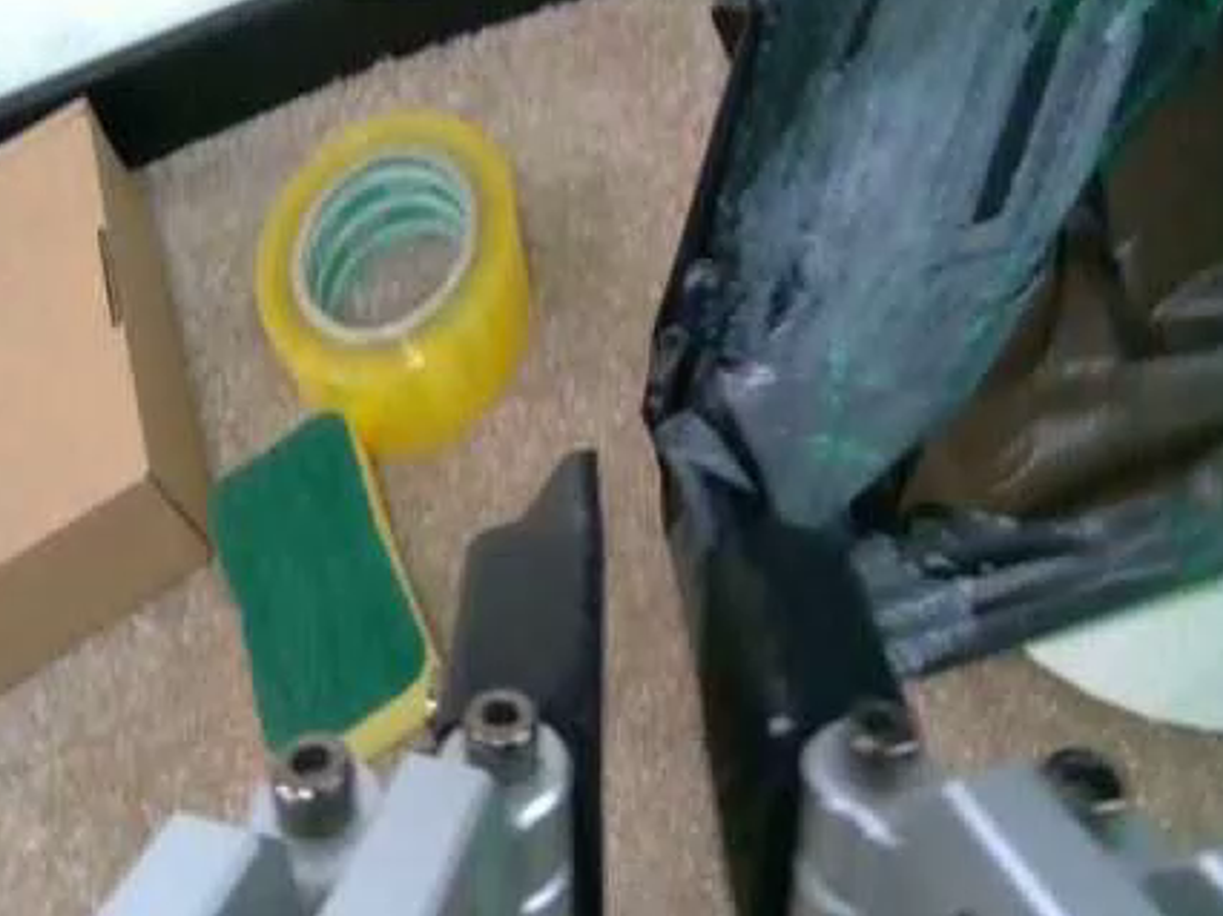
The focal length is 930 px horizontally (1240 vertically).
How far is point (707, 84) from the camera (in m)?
0.479
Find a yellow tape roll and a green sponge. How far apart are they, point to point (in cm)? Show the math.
Yellow tape roll: at (411, 380), depth ≈ 40.0 cm
Green sponge: at (340, 653), depth ≈ 36.9 cm
Offset in the image plane ≈ 8.8 cm
Depth offset = 40.0 − 36.9 = 3.1 cm
Distance = √(offset in the image plane² + depth offset²) = √(8.8² + 3.1²) = 9.3 cm
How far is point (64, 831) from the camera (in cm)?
37.3
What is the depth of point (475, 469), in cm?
41.9
